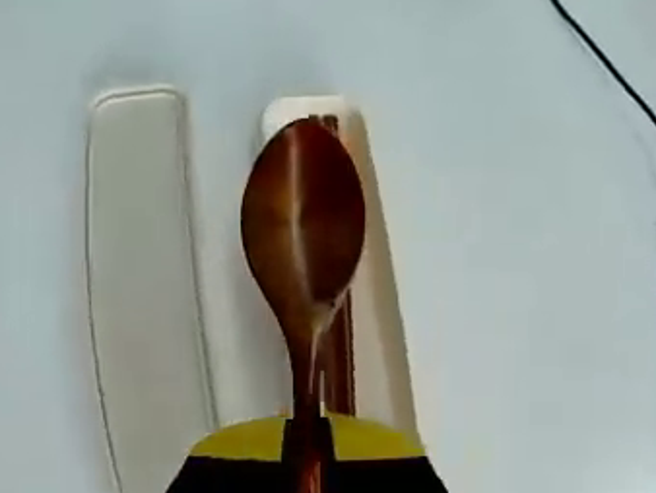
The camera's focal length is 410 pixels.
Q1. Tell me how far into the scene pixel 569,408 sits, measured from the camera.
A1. Somewhere near 217 millimetres.

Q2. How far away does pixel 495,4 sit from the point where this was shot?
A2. The depth is 287 millimetres.

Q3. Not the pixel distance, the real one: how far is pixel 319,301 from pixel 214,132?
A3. My estimate is 115 millimetres.

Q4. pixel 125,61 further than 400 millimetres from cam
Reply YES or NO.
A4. NO

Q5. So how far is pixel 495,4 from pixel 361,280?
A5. About 276 millimetres.

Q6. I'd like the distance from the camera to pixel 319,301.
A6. Approximately 127 millimetres.

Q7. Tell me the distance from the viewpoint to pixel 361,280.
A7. Maybe 186 millimetres.

